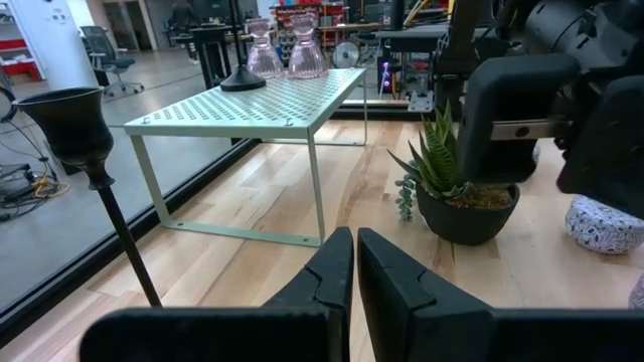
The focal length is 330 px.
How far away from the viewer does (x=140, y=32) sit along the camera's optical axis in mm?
3794

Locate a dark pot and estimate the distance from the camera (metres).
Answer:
(455, 196), 0.336 metres

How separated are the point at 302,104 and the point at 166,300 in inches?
9.86

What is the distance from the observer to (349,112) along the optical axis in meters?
0.783

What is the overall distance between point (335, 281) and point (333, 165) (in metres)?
0.493

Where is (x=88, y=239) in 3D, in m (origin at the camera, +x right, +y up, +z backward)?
(-1.205, -0.286, -1.641)

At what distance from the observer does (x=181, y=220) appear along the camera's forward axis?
16.98 inches

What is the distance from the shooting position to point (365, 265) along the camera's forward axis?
0.292 feet

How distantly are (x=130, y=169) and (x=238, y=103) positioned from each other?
2.246m

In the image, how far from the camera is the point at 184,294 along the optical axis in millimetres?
315

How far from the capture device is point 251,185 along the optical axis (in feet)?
1.667

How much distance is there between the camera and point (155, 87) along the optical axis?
3.509m

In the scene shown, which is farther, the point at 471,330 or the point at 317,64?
the point at 317,64

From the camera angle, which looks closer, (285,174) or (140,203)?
(285,174)

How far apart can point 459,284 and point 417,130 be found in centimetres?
43.1

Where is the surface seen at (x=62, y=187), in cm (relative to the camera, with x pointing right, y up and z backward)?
(-176.3, -2.6, -216.9)

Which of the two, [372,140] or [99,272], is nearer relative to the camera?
[99,272]

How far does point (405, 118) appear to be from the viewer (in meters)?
0.751
